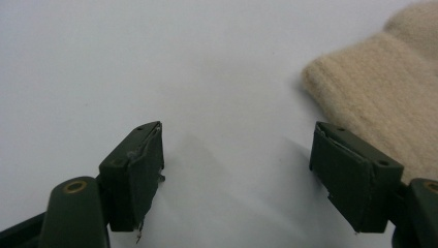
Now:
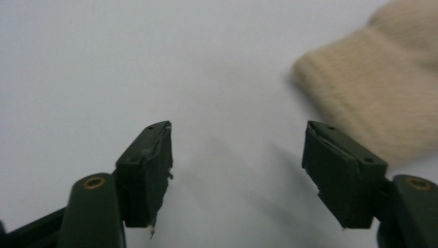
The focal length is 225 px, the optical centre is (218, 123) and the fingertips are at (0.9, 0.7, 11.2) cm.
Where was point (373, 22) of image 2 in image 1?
[392, 26]
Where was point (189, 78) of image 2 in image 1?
[185, 77]
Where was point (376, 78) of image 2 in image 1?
[396, 88]
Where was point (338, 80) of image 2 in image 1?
[353, 89]
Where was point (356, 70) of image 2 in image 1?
[374, 80]
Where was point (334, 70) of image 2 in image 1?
[349, 79]
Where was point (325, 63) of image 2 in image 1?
[340, 70]
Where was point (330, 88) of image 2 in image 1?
[344, 98]
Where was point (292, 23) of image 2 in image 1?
[301, 25]
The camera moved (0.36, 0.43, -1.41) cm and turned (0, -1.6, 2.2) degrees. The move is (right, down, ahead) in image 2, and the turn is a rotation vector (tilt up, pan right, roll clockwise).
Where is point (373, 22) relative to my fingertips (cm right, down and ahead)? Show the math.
Same point in image 1: (392, 26)
Lens distortion: small
Corrected for the turn = (392, 26) rotated by (0, 1.6, -2.2) degrees = (398, 17)
Parallax in x = 398 − 373 = 25 px
Pixels from centre = 398 − 218 = 180 px
Depth = (focal length × move right − pixels from centre × move ahead) / parallax = (225 × 0.36 − 180 × (-1.41)) / 25 = (81 − (-253.8)) / 25 = 334.8 / 25 = 13.4 cm
Right of the camera = (x − centre x) × depth / focal length = (373 − 218) × 13.4 / 225 = 9.2 cm
Down from the camera = (y − centre y) × depth / focal length = (22 − 123) × 13.4 / 225 = -6.0 cm
Offset = (right, down, depth) − fingertips = (9.2, -6.0, 13.4) − (0.9, 0.7, 11.2) = (8.3, -6.7, 2.2) cm
Is that point where the fingertips would close? no
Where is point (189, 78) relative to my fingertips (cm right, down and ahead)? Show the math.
Same point in image 1: (185, 77)
Lens distortion: small
Corrected for the turn = (185, 77) rotated by (0, 1.6, -2.2) degrees = (190, 78)
Parallax in x = 190 − 189 = 1 px, too small to triangulate
Estimated depth ≈ 15.3 cm
Right of the camera = (x − centre x) × depth / focal length = (189 − 218) × 15.3 / 225 = -2.0 cm
Down from the camera = (y − centre y) × depth / focal length = (78 − 123) × 15.3 / 225 = -3.1 cm
Offset = (right, down, depth) − fingertips = (-2.0, -3.1, 15.3) − (0.9, 0.7, 11.2) = (-2.9, -3.8, 4.1) cm
Is that point where the fingertips would close? no
